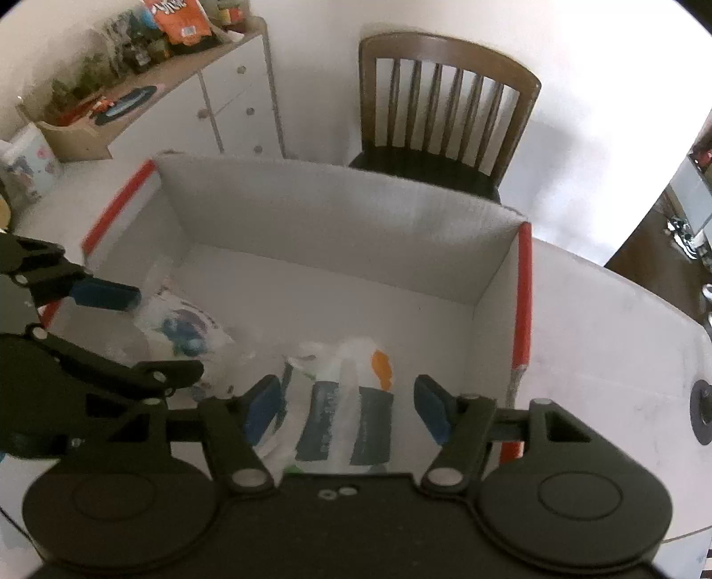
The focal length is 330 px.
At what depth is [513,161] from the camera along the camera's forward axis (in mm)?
840

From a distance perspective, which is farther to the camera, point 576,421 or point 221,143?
point 221,143

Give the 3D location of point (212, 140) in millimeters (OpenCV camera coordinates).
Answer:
(-331, -397, 684)

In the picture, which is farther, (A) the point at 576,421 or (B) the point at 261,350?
(B) the point at 261,350

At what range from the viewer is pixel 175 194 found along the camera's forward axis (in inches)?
9.39

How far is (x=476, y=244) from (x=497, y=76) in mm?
699

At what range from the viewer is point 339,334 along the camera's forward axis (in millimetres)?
255

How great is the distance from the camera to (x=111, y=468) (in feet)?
0.161

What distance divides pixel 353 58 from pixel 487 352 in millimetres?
879

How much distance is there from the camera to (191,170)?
8.37 inches

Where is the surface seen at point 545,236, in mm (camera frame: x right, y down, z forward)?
(710, -248, 1031)

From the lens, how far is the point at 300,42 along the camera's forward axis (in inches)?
27.68

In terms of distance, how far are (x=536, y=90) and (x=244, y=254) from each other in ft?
2.452

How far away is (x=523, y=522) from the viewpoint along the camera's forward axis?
0.041 m

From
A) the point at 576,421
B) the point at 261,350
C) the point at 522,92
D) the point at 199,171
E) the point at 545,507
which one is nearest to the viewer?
the point at 545,507

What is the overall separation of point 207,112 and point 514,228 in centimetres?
73.2

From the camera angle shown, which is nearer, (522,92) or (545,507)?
(545,507)

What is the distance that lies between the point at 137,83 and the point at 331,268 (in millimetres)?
708

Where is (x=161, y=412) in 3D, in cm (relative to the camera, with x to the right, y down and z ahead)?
(-5.2, 2.9, 7.7)

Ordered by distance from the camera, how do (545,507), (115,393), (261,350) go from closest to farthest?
(545,507), (115,393), (261,350)

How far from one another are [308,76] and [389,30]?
0.287m

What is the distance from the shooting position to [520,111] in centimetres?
62.7

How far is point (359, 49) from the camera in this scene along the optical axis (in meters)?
0.635
